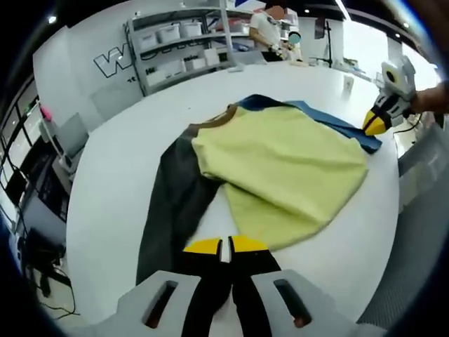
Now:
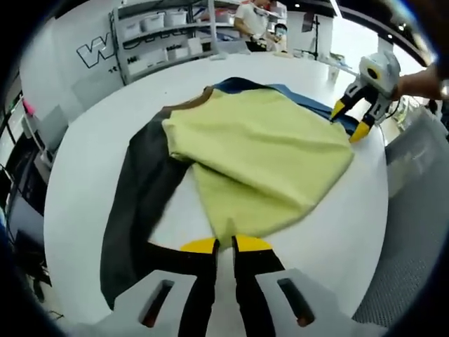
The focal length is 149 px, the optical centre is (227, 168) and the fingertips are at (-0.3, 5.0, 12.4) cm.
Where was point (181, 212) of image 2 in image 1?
[214, 228]
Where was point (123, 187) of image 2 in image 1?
[156, 204]
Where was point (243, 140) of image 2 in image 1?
[267, 160]
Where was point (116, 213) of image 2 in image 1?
[151, 227]
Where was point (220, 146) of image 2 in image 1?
[247, 166]
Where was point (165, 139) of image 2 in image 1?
[195, 158]
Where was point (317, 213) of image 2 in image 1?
[332, 228]
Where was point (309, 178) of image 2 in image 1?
[326, 196]
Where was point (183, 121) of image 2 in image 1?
[211, 141]
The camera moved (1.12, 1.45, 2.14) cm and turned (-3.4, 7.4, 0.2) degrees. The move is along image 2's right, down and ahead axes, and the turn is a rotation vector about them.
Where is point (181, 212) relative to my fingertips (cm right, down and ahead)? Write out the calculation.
In image 1: (214, 228)
Lens distortion: too large to triangulate
Depth by eye ≈ 14.6 cm
Right of the camera ≈ -4.8 cm
Down from the camera ≈ 4.6 cm
Offset = (right, down, depth) − fingertips = (-4.8, 4.6, 14.6) − (-0.3, 5.0, 12.4) = (-4.5, -0.4, 2.2) cm
Would closing now pinch that exact spot? no
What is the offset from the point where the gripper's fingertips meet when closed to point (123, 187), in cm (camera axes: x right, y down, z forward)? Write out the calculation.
In image 1: (156, 204)
Lens distortion: large, but it has little effect on this depth
Without the rotation = (156, 204) rotated by (3.4, -7.4, -0.2) degrees = (132, 197)
Shift in y = 197 − 187 = 10 px
Pixels from centre = 197 − 168 = 29 px
Depth = (focal length × move down − pixels from centre × move ahead) / shift = (149 × 1.45 − 29 × 2.14) / 10 = (216.05 − 62.06) / 10 = 153.99 / 10 = 15.4 cm
Right of the camera ≈ -13.1 cm
Down from the camera ≈ 2.4 cm
Offset = (right, down, depth) − fingertips = (-13.1, 2.4, 15.4) − (-0.3, 5.0, 12.4) = (-12.8, -2.6, 3.0) cm
Would closing now pinch that exact spot? no
